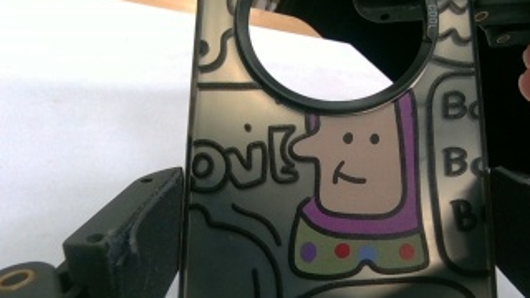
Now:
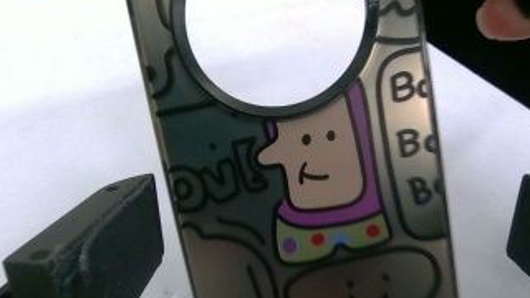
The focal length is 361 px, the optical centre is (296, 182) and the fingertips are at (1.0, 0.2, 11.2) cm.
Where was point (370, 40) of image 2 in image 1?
[481, 36]
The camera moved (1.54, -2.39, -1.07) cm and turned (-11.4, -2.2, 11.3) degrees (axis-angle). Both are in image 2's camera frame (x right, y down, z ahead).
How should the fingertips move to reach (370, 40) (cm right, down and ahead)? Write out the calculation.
Same point in image 1: (481, 36)
Lens distortion: small
With the camera's turn undone = (481, 36) rotated by (11.4, 2.2, -11.3) degrees = (478, -102)
Parallax in y = -102 − 40 = -142 px
Pixels from centre = -102 − 182 = -284 px
Depth = (focal length × move down − pixels from centre × move ahead) ÷ parallax = (361 × (-2.39) − (-284) × (-1.07)) ÷ (-142) = (-862.79 − 303.88) ÷ (-142) = -1166.67 ÷ (-142) = 8.2 cm
Right of the camera = (x − centre x) × depth ÷ focal length = (370 − 296) × 8.2 ÷ 361 = 1.7 cm
Down from the camera = (y − centre y) × depth ÷ focal length = (40 − 182) × 8.2 ÷ 361 = -3.2 cm
From the fingertips = (right, down, depth) − fingertips = (1.7, -3.2, 8.2) − (1.0, 0.2, 11.2) = (0.7, -3.4, -3.0) cm
Between the fingers? no
